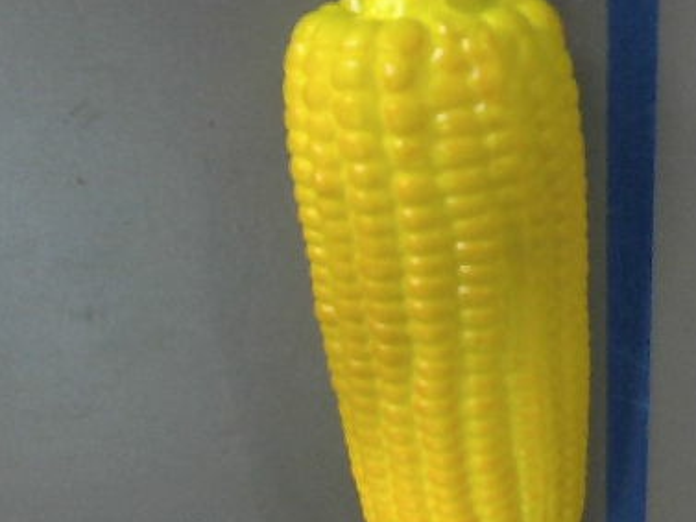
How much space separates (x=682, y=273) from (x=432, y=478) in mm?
74

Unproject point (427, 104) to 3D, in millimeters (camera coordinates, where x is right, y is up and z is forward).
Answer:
(12, 24, 128)

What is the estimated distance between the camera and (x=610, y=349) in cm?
19.2

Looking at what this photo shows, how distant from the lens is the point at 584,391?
162mm

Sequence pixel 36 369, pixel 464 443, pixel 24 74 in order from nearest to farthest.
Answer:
pixel 464 443, pixel 24 74, pixel 36 369

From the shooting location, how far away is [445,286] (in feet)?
0.453

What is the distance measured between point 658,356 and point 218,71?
0.115 m

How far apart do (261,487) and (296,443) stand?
0.016m

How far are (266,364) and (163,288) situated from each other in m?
0.029

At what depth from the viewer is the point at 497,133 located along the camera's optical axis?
0.425ft

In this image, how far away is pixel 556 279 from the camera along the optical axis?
0.144 meters

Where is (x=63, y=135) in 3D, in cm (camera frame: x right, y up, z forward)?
(-5.7, 2.5, 17.6)

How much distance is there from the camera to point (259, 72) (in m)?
0.169

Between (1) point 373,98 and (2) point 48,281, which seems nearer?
(1) point 373,98

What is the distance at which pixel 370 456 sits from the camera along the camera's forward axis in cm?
16.2

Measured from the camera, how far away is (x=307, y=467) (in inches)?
8.18

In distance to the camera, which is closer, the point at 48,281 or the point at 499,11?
the point at 499,11

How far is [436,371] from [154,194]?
0.073 m

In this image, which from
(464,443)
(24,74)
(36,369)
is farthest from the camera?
(36,369)

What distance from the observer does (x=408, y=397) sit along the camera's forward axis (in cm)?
14.9

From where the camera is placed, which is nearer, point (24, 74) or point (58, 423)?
point (24, 74)

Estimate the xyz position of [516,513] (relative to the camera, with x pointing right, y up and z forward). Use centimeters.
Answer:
(3.1, -4.7, 15.9)

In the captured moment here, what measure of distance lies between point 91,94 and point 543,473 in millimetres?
114
